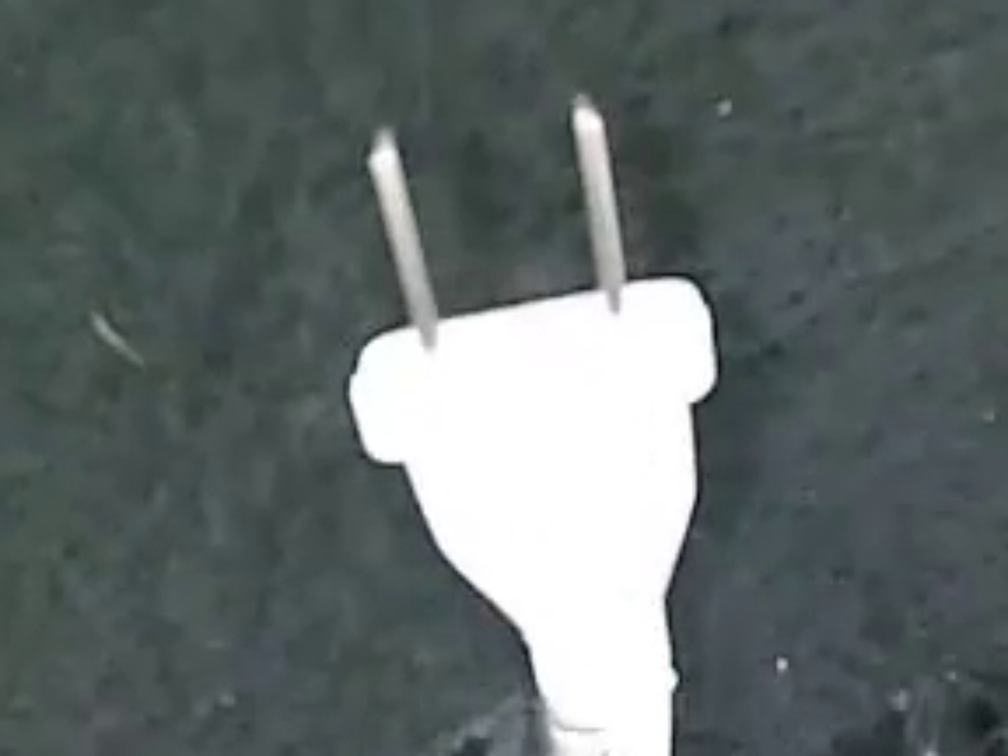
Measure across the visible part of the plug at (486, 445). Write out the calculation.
True span ≈ 2.3 cm
Edge pixels: (361, 435), (696, 462)
Span in pixels = √((696 − 361)² + (462 − 435)²) = 336 px
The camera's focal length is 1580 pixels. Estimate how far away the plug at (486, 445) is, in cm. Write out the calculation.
Depth = focal length × true span / span in pixels = 1580 × 2.3 / 336 = 10.8 cm
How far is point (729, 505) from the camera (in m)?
0.119
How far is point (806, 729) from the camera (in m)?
0.126
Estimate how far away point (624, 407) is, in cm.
10.7
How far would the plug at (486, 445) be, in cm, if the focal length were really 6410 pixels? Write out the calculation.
Depth = focal length × true span / span in pixels = 6410 × 2.3 / 336 = 43.9 cm
